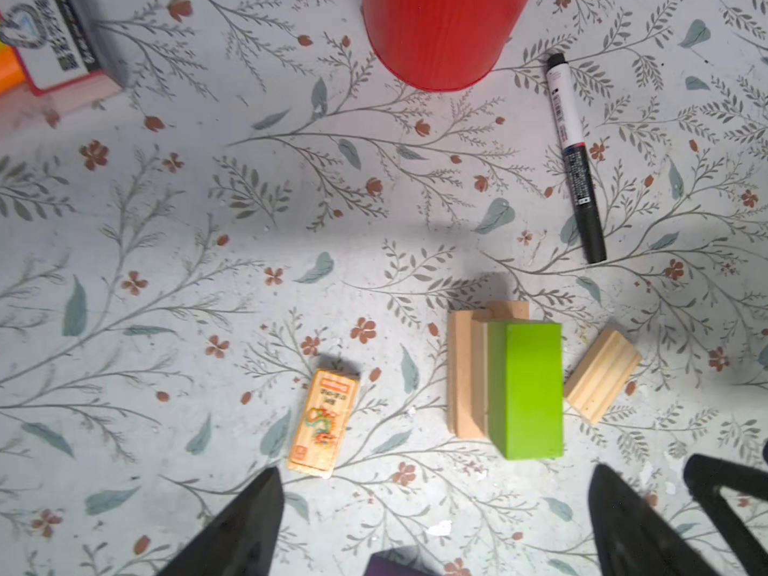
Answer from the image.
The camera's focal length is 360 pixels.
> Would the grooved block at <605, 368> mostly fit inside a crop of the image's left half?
no
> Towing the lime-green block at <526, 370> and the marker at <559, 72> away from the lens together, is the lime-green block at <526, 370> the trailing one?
yes
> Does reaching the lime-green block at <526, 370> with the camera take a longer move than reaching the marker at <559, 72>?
no
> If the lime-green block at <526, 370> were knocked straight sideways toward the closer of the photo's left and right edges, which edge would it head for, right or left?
right
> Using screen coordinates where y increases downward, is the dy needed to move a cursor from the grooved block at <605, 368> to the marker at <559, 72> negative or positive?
negative
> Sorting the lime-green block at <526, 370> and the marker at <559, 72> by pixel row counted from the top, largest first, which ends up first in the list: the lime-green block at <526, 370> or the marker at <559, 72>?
the lime-green block
